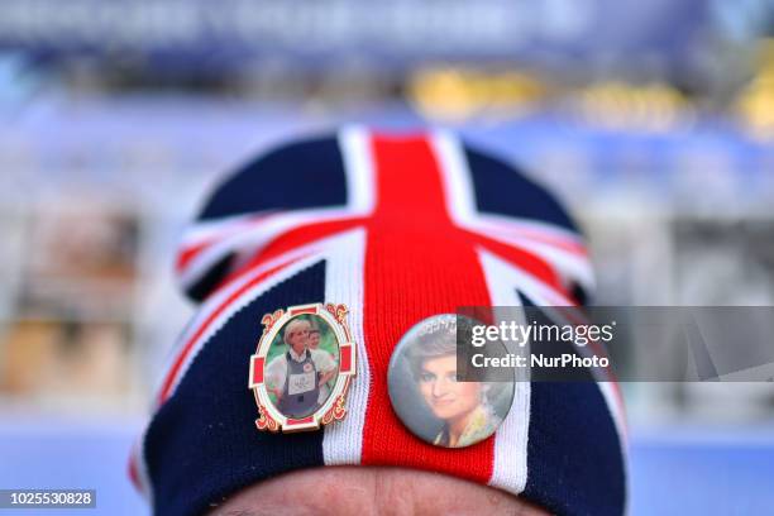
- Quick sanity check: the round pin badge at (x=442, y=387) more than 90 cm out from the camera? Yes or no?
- No
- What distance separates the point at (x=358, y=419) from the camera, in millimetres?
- Approx. 464 mm
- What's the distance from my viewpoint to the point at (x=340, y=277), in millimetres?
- Approx. 494 mm
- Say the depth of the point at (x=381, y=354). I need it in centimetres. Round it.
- Approx. 47 cm
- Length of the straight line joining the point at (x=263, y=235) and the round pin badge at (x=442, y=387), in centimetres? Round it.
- Approx. 12 cm
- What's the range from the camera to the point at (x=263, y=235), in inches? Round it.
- Approx. 21 in
